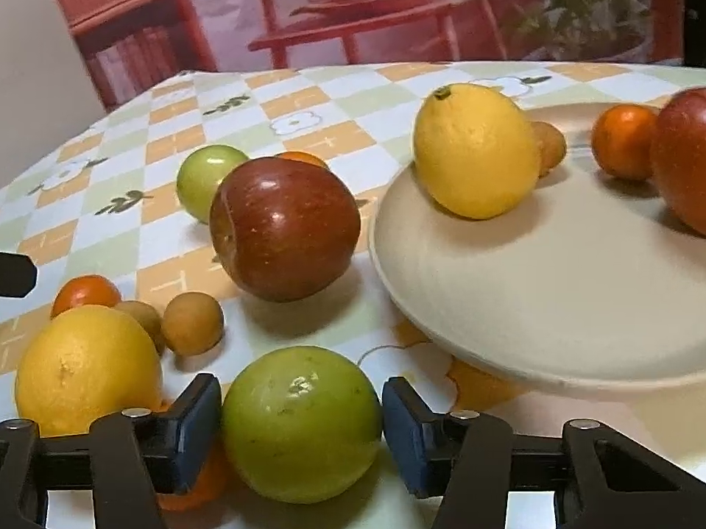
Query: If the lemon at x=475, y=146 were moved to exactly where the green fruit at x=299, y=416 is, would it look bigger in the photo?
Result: yes
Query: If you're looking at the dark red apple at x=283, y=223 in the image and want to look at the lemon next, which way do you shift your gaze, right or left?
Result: right
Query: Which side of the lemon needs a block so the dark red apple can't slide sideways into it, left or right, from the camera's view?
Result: left
